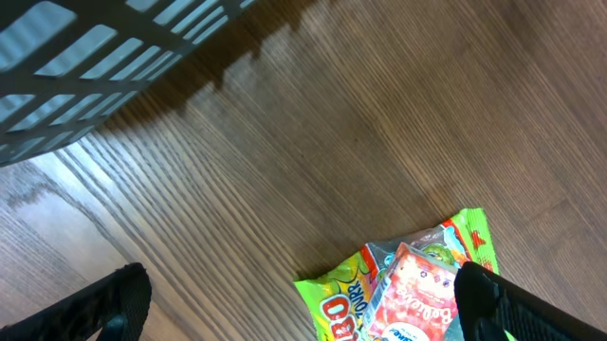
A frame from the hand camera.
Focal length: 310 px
In the wrist view, the vertical jog that puts the tool tip in line with the red packet at pixel x=412, y=311 is 12.2 cm down.
The red packet at pixel x=412, y=311 lies ahead of the gripper tips, along the gripper axis, by 8.8 cm.
Seen from the wrist camera, the red packet at pixel x=412, y=311 is offset from the fingertips by 8.1 cm right.
